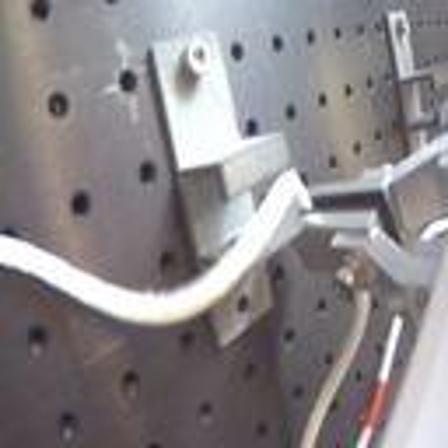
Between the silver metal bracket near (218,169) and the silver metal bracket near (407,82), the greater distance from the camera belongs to the silver metal bracket near (407,82).
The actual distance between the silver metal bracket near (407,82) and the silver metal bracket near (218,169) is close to seven inches.
